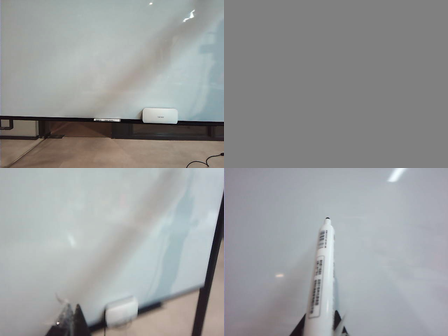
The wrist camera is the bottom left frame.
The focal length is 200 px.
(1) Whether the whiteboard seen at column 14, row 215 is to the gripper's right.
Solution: Nope.
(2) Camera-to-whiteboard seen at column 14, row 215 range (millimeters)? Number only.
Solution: 461
